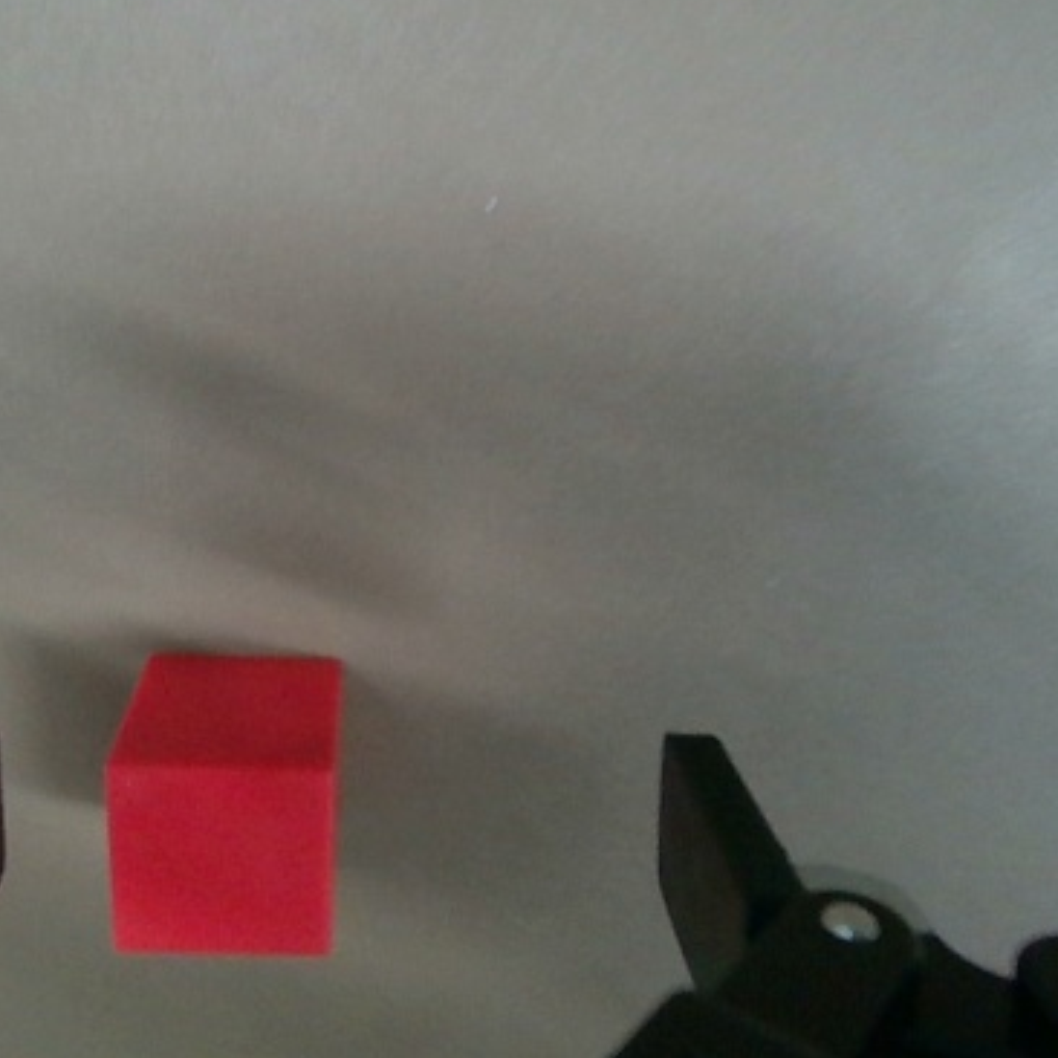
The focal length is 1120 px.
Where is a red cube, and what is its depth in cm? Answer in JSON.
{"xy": [224, 807], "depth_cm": 16.4}
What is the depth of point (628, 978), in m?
0.212
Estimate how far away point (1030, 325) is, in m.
0.179
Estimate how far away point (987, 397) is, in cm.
18.2
